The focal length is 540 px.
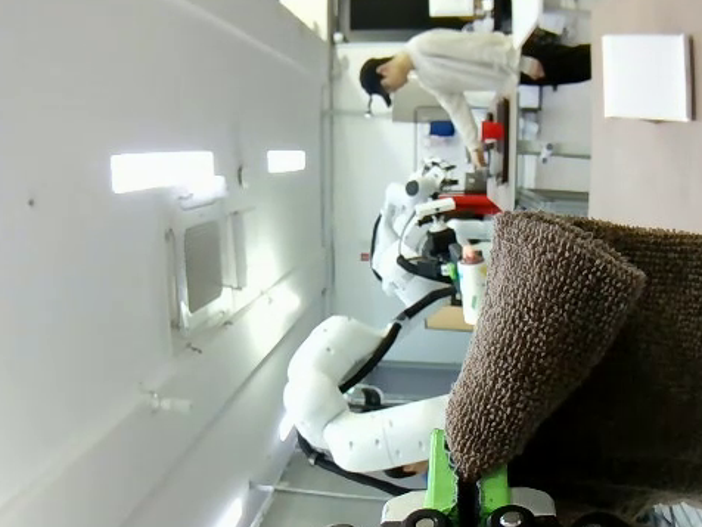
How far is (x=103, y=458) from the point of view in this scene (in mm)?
2231

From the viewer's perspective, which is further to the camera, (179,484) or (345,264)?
(345,264)

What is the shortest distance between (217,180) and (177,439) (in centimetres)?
166.1

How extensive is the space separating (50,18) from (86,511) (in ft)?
7.109

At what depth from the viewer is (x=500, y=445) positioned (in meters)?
0.109

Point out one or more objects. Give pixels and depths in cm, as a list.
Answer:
- cloth (664, 378): 11.6 cm

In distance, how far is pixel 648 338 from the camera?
0.375 ft

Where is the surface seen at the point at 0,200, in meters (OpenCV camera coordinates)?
(-1.306, -0.260, 1.713)

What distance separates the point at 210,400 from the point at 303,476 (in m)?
1.499

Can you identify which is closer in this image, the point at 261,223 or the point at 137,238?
the point at 137,238

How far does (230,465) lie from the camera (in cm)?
352.3

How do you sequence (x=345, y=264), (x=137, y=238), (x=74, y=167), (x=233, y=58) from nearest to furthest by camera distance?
(x=74, y=167) < (x=137, y=238) < (x=233, y=58) < (x=345, y=264)

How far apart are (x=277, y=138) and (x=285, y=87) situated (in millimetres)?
550

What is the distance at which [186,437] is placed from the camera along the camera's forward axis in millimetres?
2976

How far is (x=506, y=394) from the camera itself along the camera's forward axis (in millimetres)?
108

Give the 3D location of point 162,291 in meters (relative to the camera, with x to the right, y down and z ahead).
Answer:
(-1.032, 0.143, 2.831)

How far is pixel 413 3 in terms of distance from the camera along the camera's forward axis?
5.601m

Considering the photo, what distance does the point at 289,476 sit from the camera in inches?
172.21
